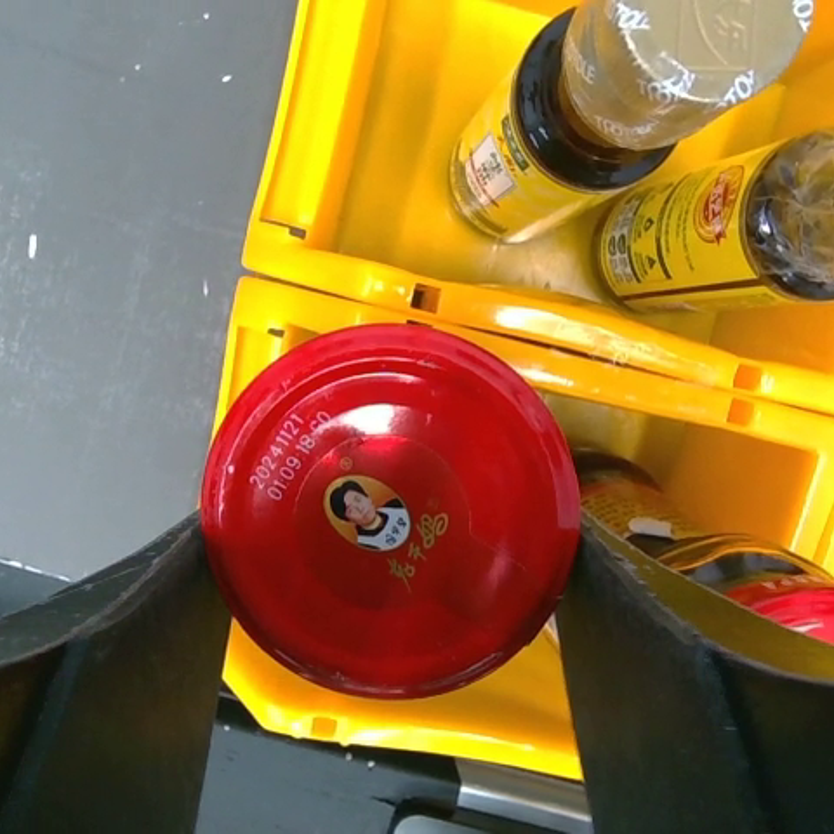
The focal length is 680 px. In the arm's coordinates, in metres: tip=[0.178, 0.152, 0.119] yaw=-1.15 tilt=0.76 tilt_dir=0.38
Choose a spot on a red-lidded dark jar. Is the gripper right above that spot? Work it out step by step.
Red-lidded dark jar: at (391, 490)
Where the gripper would land: (396, 515)
Offset right in the picture ≈ -0.001 m
Offset up in the picture ≈ 0.012 m
Picture right, in the arm's axes = (cos(yaw), sin(yaw)) = (cos(-1.15), sin(-1.15)) = (0.408, -0.913)
Picture up, in the arm's axes = (-sin(yaw), cos(yaw)) = (0.913, 0.408)
Move = offset right × picture right + offset up × picture up = -0.001 × (0.408, -0.913) + 0.012 × (0.913, 0.408) = (0.011, 0.006) m
Target = tip + move = (0.178, 0.152) + (0.011, 0.006) = (0.189, 0.158) m
Length of the move = √(0.011² + 0.006²) = 0.013 m
Lined up (within 0.02 m)? 0.013 < 0.02, so yes
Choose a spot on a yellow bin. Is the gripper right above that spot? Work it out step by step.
Yellow bin: at (754, 468)
Where the gripper would land: (396, 515)
Offset right in the picture ≈ 0.112 m
Offset up in the picture ≈ 0.000 m
Picture right, in the arm's axes = (cos(yaw), sin(yaw)) = (cos(-1.15), sin(-1.15)) = (0.408, -0.913)
Picture up, in the arm's axes = (-sin(yaw), cos(yaw)) = (0.913, 0.408)
Move = offset right × picture right + offset up × picture up = 0.112 × (0.408, -0.913) + 0.000 × (0.913, 0.408) = (0.046, -0.102) m
Target = tip + move = (0.178, 0.152) + (0.046, -0.102) = (0.224, 0.050) m
Length of the move = √(0.046² + (-0.102)²) = 0.112 m
Lined up (within 0.02 m)? 0.112 ≥ 0.02, so no
